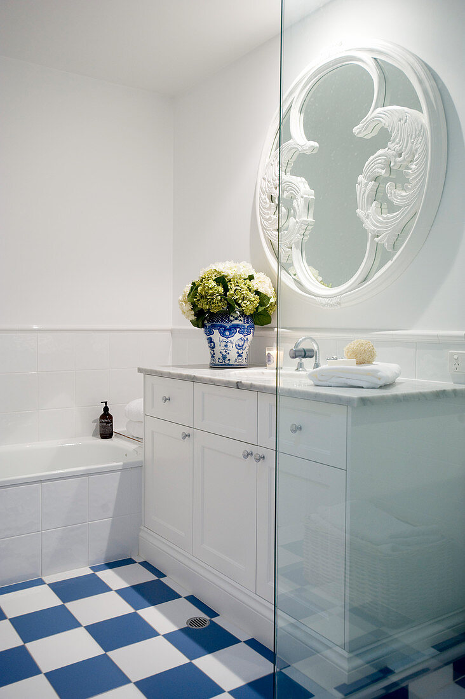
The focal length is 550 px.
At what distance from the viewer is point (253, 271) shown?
2.49m

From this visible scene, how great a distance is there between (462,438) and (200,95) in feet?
9.44

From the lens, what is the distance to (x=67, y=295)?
3078 mm

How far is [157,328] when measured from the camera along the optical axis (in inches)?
134

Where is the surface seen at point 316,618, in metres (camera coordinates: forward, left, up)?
(0.99, -0.15, -0.48)

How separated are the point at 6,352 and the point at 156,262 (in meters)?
1.05

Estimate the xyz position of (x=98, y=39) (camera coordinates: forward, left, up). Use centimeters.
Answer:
(267, 65, 150)

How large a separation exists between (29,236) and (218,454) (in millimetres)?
1680

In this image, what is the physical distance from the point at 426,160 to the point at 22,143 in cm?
262

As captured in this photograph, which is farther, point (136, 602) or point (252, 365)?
point (252, 365)

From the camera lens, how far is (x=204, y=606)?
212 cm

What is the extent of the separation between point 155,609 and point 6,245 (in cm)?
193

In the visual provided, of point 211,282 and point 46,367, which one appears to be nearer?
point 211,282

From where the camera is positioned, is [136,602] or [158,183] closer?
[136,602]

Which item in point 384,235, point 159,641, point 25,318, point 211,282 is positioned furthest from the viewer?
point 25,318

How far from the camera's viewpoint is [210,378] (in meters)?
2.08

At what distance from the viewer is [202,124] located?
316 cm

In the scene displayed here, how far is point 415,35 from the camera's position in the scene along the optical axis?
86 centimetres

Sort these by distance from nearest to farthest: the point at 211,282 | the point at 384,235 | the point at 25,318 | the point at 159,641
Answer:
the point at 384,235 < the point at 159,641 < the point at 211,282 < the point at 25,318

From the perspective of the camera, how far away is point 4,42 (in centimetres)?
269

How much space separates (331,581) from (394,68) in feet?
2.79

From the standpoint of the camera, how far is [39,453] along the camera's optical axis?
2.89 meters

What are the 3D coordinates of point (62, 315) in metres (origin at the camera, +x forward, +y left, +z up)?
(3.06, 0.94, 0.19)
